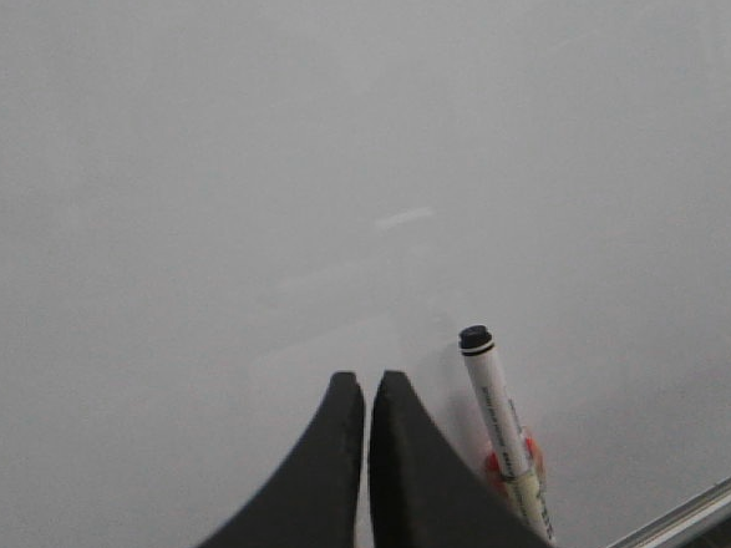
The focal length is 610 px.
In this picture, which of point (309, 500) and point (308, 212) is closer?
point (309, 500)

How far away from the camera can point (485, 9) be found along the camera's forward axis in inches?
10.88

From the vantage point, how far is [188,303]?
9.52 inches

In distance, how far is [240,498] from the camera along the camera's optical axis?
0.861ft

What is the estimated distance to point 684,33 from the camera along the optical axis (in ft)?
1.099

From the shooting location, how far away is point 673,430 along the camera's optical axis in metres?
0.362

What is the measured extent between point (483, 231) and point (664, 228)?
12.3cm

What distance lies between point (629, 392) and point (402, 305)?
15.4 cm

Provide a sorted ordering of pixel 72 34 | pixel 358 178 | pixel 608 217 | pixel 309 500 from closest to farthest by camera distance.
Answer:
pixel 309 500
pixel 72 34
pixel 358 178
pixel 608 217

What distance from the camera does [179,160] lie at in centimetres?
23.5

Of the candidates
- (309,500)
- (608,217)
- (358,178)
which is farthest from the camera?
(608,217)

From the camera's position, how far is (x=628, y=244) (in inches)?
12.99

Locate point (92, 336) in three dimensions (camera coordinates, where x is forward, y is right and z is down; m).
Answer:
(0.231, -0.101, 0.023)

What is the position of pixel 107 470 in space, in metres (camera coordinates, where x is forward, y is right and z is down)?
(0.239, -0.097, 0.074)

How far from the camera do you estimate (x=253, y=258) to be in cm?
24.9

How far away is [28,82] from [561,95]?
0.758 feet

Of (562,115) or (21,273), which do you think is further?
(562,115)

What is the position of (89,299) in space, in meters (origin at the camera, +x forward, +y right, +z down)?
(0.230, -0.102, 0.009)

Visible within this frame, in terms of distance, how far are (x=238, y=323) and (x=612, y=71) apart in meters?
0.226

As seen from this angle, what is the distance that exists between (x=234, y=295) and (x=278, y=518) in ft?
0.604

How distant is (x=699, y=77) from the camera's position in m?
0.342

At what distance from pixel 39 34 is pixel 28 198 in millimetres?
58

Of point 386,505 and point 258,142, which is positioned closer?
point 386,505
